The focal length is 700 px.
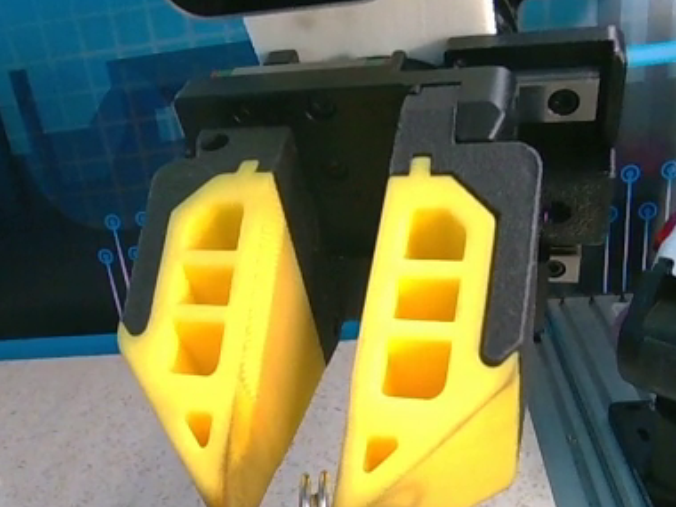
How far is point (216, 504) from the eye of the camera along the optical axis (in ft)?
0.35

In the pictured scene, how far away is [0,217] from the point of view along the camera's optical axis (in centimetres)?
77.2

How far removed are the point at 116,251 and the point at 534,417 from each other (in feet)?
1.58

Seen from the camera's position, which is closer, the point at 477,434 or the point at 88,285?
the point at 477,434

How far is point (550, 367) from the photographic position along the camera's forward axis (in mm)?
613

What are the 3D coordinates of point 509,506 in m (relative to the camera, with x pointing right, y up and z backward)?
(0.113, -0.166, -0.449)

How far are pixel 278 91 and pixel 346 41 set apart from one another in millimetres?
26

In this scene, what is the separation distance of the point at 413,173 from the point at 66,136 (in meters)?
0.69

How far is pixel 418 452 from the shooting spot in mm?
101

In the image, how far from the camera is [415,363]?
0.11m

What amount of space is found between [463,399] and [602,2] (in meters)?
0.63

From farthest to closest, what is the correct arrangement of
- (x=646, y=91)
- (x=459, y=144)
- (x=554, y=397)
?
(x=646, y=91), (x=554, y=397), (x=459, y=144)

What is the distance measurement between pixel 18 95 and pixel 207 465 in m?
0.72

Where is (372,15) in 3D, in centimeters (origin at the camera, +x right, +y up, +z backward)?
(0.7, 5.0, -15.4)

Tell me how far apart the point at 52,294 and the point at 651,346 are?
658 millimetres

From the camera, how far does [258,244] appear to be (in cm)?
12.6

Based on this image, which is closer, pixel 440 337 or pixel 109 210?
pixel 440 337

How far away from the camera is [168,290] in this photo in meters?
0.12

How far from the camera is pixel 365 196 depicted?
0.512ft

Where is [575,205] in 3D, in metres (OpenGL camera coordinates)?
(0.050, 0.010, -0.151)

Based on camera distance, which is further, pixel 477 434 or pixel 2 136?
pixel 2 136

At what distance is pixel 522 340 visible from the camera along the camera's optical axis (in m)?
0.11

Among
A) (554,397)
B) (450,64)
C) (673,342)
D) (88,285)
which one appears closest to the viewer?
(450,64)
